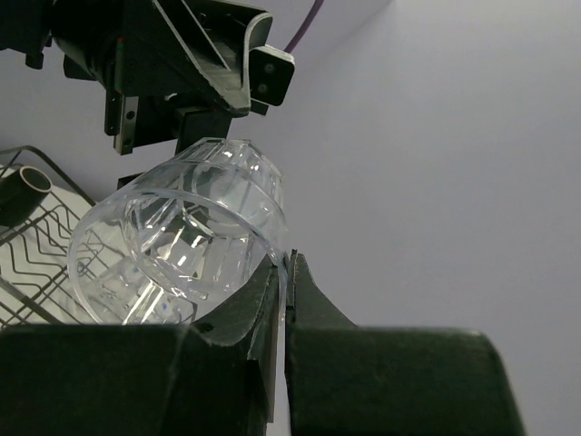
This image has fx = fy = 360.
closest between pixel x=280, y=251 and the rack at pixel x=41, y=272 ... pixel x=280, y=251
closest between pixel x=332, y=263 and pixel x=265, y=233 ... pixel x=265, y=233
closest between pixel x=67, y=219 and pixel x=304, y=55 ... pixel x=67, y=219
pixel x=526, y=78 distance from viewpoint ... 68 cm
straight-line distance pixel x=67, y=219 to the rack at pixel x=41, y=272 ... 16 cm
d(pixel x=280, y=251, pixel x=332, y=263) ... 61 cm
